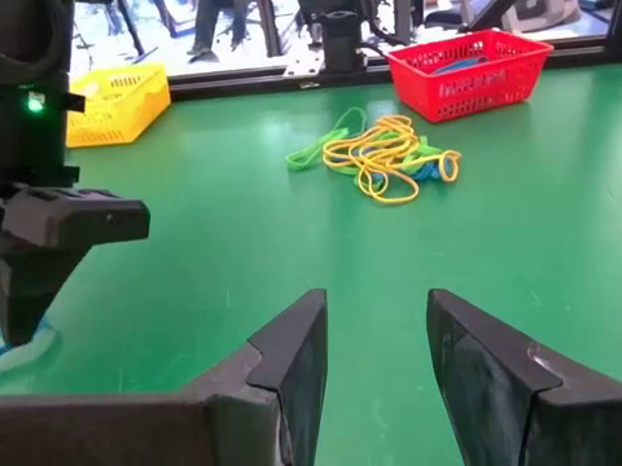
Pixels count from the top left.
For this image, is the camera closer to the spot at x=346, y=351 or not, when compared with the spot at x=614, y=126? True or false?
true
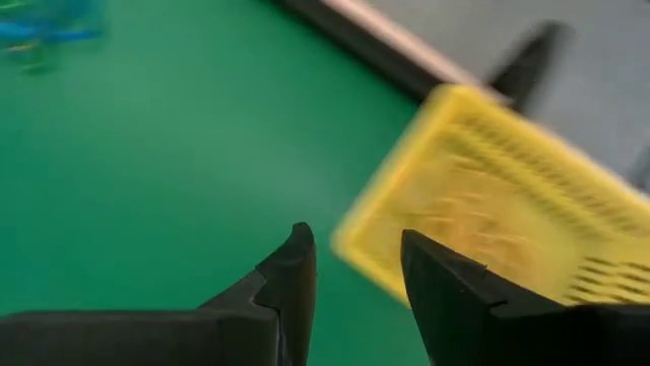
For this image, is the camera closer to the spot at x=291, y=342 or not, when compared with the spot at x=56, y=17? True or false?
true
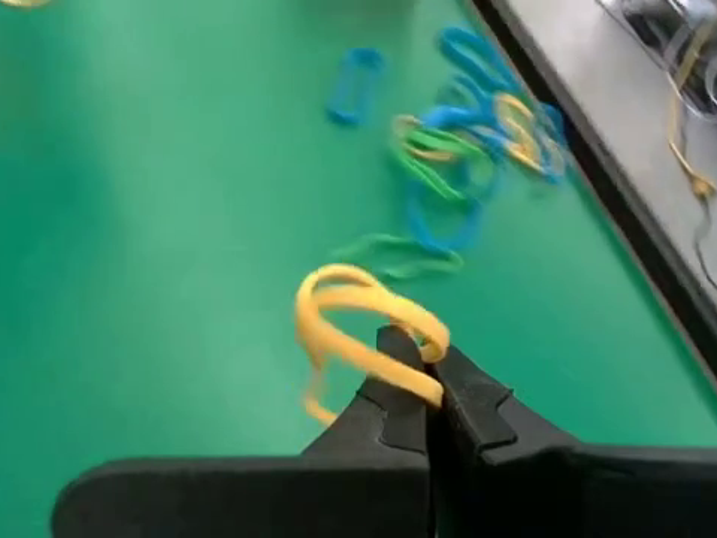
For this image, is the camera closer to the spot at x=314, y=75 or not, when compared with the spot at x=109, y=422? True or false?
false
